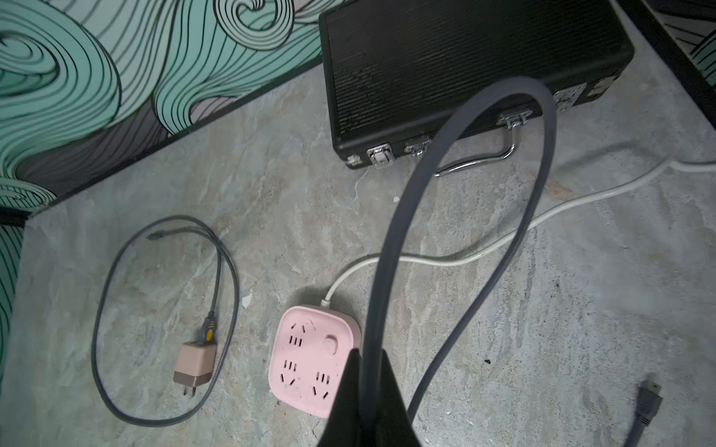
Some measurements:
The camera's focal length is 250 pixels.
Input: From the camera, how far is the spot at pixel (588, 162), in centimetres?
Output: 27.8cm
Input: depth of the spot at pixel (421, 414)
[centimetres]
Output: 26.6cm
Input: Check the photo: how much farther is the spot at pixel (612, 173) than the spot at pixel (387, 406), in centimetres?
Output: 20.1cm
